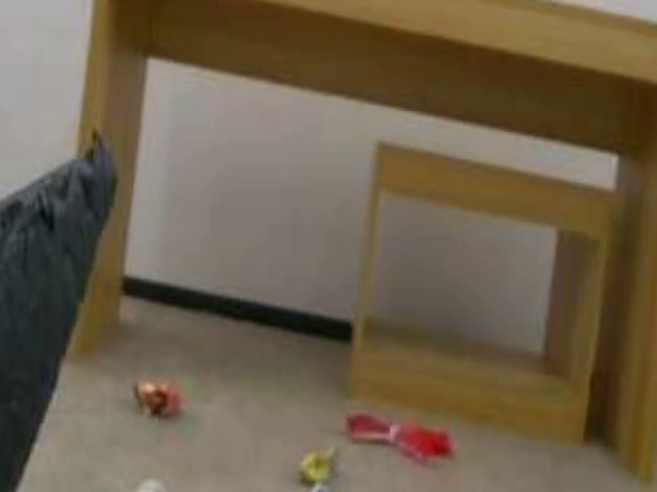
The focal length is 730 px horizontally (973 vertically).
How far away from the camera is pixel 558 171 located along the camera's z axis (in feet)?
7.32

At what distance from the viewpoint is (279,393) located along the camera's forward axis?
1.70 m

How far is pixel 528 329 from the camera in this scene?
2.21m

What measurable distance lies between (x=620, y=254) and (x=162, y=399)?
1.15 metres

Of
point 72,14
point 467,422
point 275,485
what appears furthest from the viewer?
point 72,14

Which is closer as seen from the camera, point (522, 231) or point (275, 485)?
point (275, 485)

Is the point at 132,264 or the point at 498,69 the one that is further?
the point at 132,264

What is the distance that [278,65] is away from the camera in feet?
6.22

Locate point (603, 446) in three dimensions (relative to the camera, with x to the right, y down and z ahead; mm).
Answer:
(672, 363, 1775)

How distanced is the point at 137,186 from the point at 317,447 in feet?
3.41

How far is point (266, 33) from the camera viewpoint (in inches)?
73.90

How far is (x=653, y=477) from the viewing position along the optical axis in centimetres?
163.3

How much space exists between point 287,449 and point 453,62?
883mm

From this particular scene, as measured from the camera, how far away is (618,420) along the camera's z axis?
5.677ft

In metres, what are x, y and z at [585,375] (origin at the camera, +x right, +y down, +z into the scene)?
(0.620, 0.231, 1.743)

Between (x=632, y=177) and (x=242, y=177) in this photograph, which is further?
(x=242, y=177)

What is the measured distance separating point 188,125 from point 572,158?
1189 millimetres

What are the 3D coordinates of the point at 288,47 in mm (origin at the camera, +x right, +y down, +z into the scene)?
(-103, -394, 1882)

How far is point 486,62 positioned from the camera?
6.110 ft

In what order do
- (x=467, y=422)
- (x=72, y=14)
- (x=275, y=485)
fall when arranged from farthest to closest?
(x=72, y=14), (x=467, y=422), (x=275, y=485)

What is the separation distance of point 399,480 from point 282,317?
0.89 m

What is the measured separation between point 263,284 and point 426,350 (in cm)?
55.2

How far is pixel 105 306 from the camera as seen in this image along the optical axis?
1877 mm
